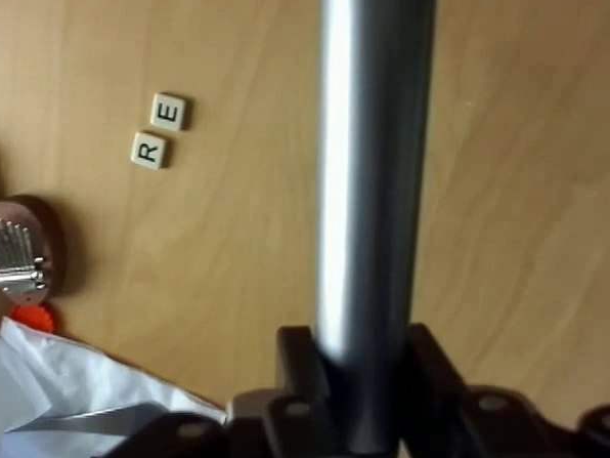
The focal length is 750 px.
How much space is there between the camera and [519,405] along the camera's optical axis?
13.2 centimetres

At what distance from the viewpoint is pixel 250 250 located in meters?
0.447

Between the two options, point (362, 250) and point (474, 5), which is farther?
point (474, 5)

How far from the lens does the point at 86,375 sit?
1.598ft

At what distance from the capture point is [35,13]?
1.424 ft

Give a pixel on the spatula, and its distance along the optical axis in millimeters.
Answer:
(375, 147), 136 millimeters

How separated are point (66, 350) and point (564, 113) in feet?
1.082

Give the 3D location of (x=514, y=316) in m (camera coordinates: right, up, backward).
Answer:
(0.114, -0.049, -0.426)

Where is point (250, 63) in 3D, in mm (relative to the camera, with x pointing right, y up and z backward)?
(-31, 90, -418)

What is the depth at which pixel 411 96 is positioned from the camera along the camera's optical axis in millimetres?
135

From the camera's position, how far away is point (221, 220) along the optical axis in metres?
0.446

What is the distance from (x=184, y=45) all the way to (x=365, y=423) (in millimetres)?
313

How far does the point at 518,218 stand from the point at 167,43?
0.213m

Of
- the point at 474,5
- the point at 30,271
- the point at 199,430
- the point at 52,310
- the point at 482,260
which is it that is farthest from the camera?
the point at 52,310

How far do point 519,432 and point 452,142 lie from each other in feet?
0.984

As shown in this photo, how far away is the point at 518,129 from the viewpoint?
401mm

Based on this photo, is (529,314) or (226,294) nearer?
(529,314)

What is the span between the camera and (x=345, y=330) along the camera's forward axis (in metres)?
0.148
